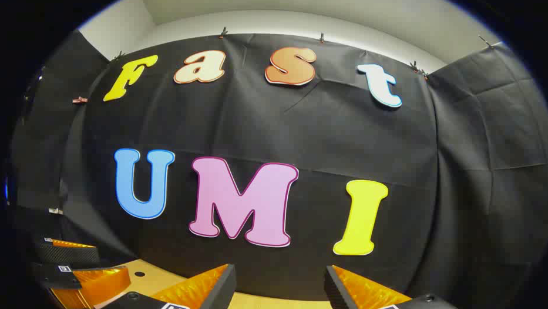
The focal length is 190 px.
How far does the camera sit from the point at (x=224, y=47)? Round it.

83 centimetres

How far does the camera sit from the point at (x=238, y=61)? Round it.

80 centimetres

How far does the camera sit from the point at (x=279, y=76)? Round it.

76 centimetres

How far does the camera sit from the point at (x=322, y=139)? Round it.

67 centimetres

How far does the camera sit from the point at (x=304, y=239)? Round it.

58 centimetres

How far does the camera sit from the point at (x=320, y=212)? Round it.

60 centimetres

